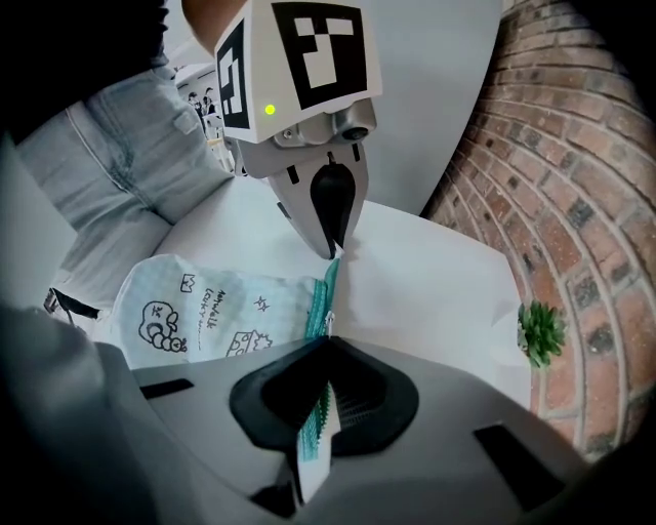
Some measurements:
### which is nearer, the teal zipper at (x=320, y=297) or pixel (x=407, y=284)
The teal zipper at (x=320, y=297)

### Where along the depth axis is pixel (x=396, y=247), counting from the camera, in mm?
~196 millimetres

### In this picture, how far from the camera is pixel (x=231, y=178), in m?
~0.278 metres

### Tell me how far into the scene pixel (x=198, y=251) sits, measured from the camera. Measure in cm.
~17.0 centimetres

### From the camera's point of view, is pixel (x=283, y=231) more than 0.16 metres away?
Yes

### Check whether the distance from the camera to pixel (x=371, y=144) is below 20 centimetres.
No

